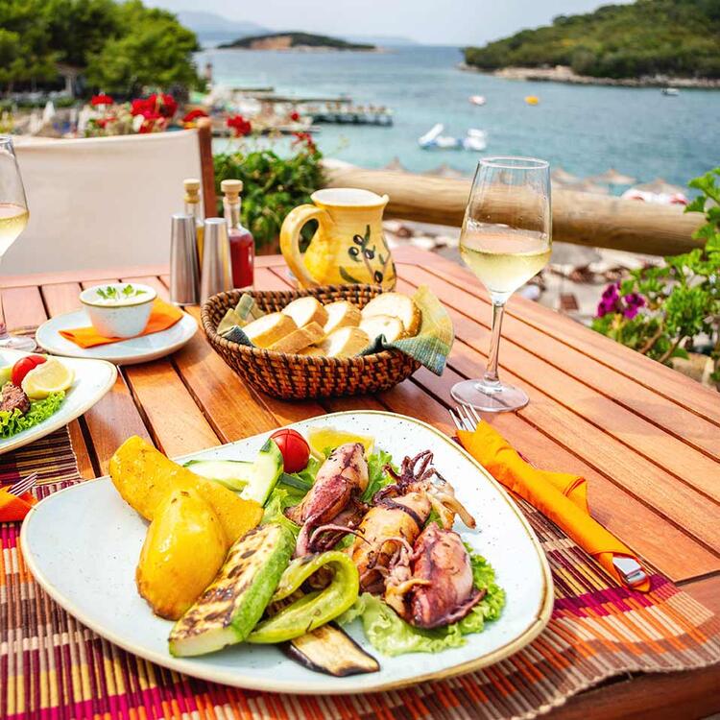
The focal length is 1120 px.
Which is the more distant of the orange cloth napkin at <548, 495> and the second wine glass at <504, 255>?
The second wine glass.
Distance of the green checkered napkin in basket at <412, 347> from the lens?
83.9 cm.
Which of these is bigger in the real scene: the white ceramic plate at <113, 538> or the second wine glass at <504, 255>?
The white ceramic plate.
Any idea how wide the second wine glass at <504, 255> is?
6.7 cm.
